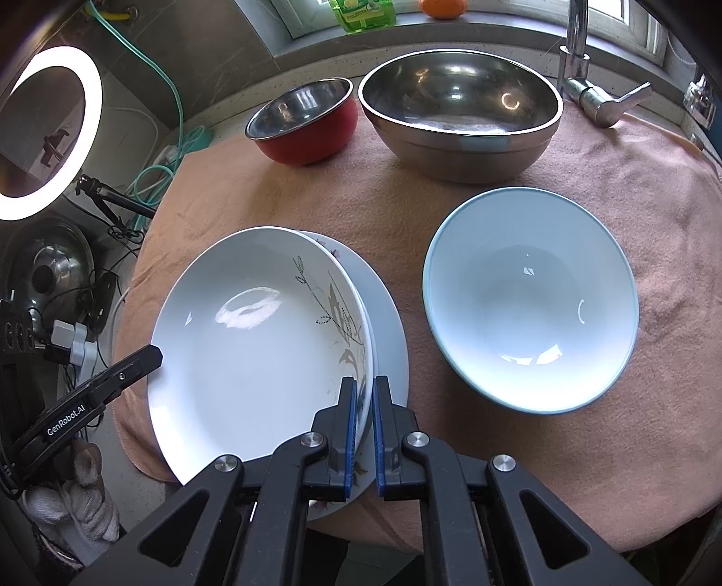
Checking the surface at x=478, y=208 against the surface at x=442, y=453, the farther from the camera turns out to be the surface at x=478, y=208.
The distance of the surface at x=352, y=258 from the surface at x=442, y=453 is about 0.126 meters.
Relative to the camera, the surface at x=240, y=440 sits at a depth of 0.158 meters.
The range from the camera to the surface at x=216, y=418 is 0.168 meters.
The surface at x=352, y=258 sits 0.168 meters from the camera.
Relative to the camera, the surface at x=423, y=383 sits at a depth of 0.159 meters.
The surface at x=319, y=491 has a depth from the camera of 0.064 meters.
